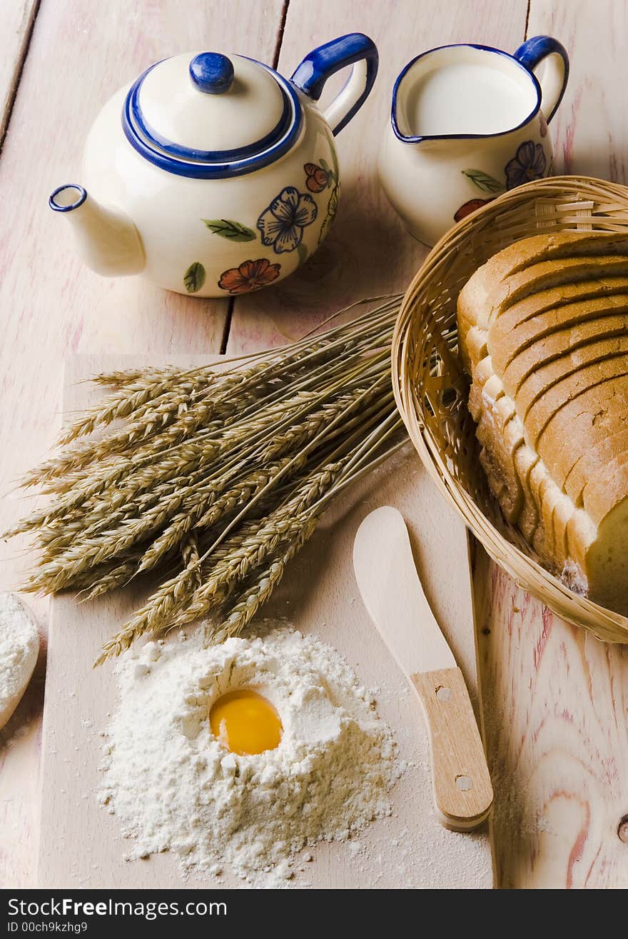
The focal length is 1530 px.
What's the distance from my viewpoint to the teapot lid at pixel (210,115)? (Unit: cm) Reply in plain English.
The range from the camera to the teapot lid at pixel (210,115) is 90.4 cm.

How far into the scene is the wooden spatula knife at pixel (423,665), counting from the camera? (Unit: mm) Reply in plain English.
The wooden spatula knife at pixel (423,665) lies at roughly 866 mm from the camera.

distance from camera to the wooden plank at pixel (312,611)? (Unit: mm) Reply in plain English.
The wooden plank at pixel (312,611) is at a depth of 897 mm.

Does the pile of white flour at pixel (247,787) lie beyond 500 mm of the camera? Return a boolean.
True

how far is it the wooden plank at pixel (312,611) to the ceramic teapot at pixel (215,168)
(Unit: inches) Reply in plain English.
The wooden plank at pixel (312,611) and the ceramic teapot at pixel (215,168) are 10.5 in apart.

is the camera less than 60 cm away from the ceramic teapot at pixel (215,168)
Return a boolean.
False

